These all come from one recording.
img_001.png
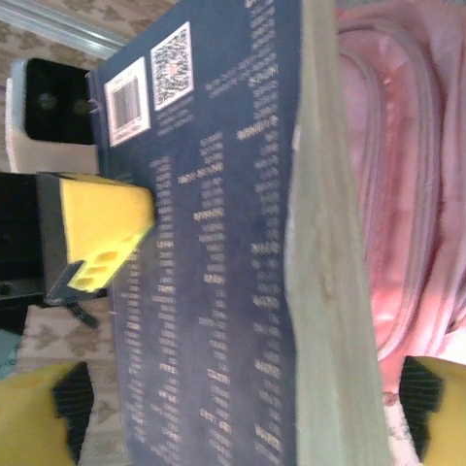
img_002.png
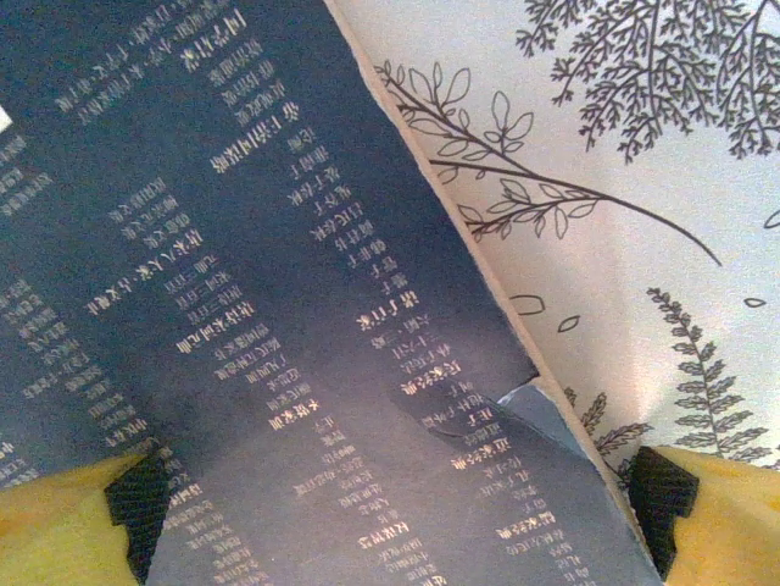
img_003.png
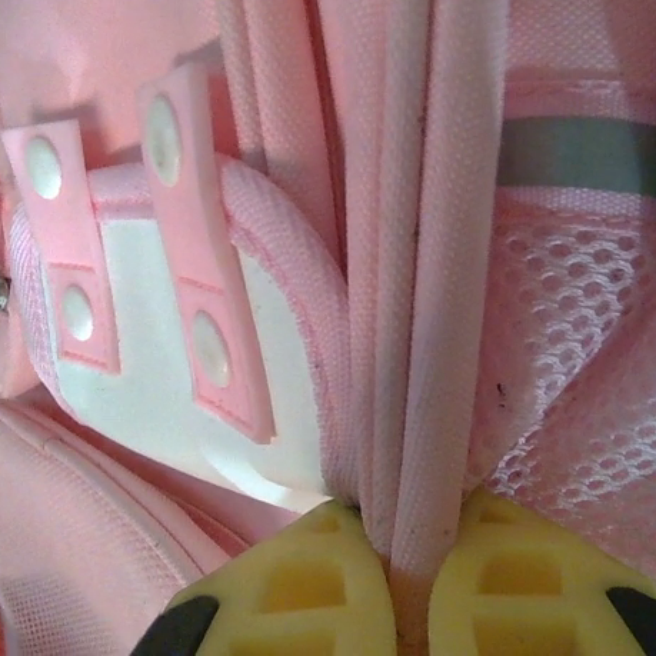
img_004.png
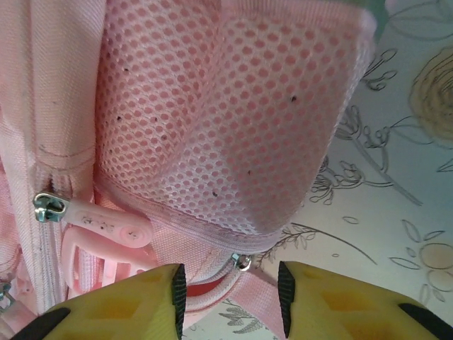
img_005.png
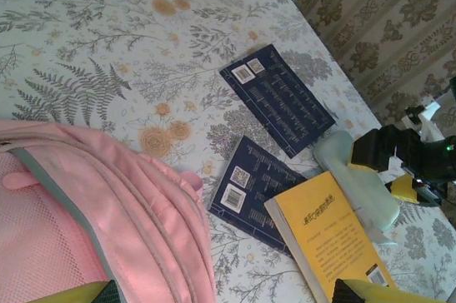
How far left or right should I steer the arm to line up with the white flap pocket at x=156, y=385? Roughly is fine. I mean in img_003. 52 mm left or so.
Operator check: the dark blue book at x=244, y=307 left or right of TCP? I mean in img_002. Pretty sure it's left.
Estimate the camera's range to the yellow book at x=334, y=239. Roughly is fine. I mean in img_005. 460 mm, roughly.
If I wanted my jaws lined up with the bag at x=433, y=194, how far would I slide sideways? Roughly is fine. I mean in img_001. Best guess: 113 mm right.
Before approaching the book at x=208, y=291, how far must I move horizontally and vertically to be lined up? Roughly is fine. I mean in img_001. Move 12 mm left and 0 mm up to align with the book at x=208, y=291.
